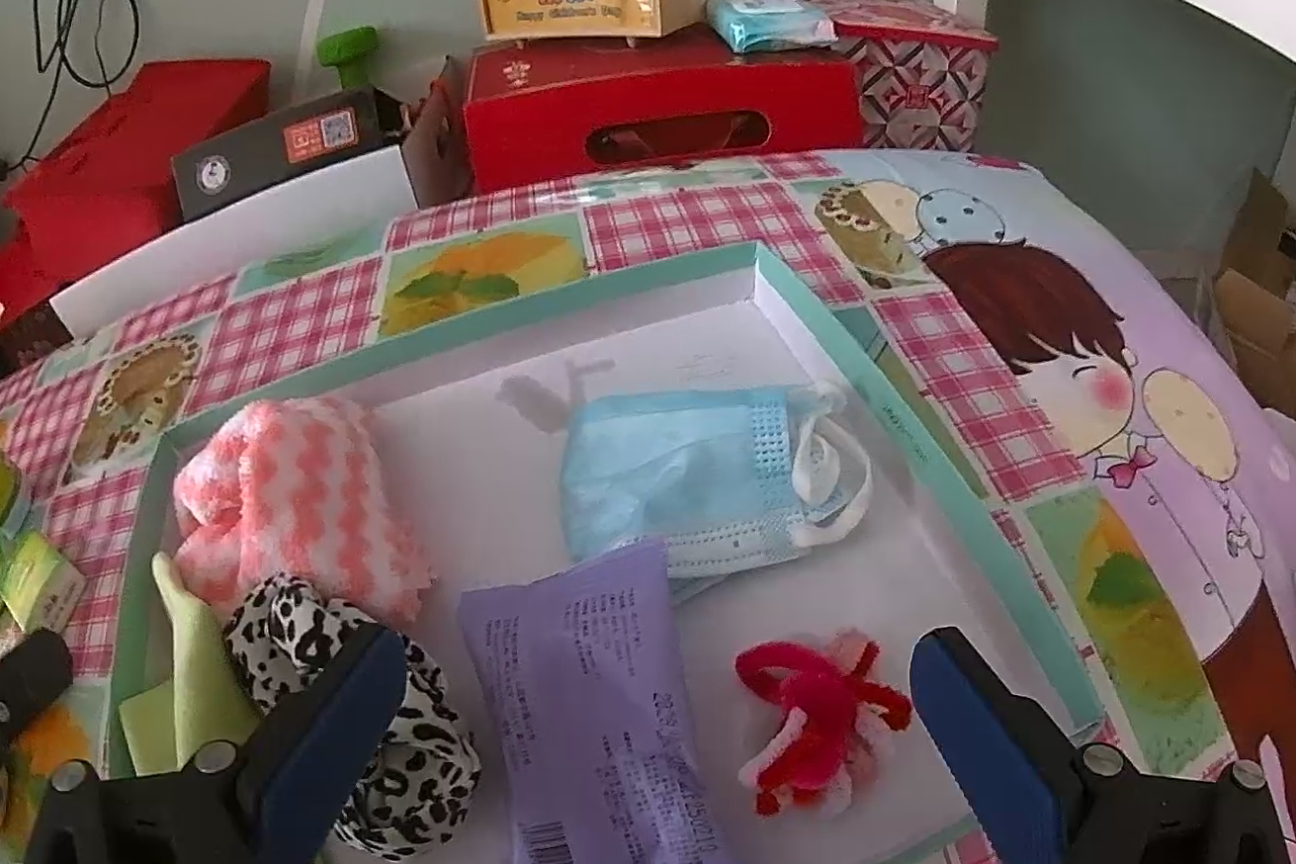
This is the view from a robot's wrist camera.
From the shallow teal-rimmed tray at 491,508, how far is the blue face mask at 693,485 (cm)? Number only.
7.6
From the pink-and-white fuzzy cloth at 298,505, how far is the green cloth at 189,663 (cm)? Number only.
5.9
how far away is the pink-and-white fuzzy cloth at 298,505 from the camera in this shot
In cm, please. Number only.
15.1
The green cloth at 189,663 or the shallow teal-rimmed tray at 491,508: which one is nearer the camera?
green cloth
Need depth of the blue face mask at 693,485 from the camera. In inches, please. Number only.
7.1
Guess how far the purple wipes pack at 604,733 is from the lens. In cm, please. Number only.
14.2
